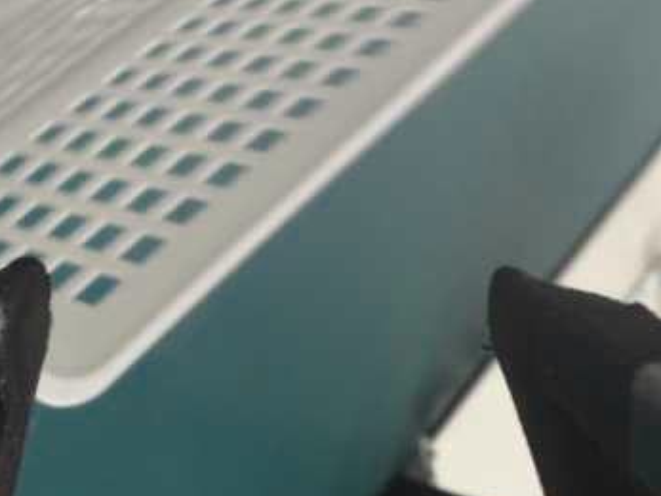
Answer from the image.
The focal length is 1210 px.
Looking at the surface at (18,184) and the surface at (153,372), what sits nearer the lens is the surface at (18,184).
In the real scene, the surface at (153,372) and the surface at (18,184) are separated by 4 inches, point to point.
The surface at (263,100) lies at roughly 13 inches from the camera.
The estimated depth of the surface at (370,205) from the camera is 20 inches.
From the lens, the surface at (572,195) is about 24 inches away.
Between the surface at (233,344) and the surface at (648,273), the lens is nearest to the surface at (233,344).
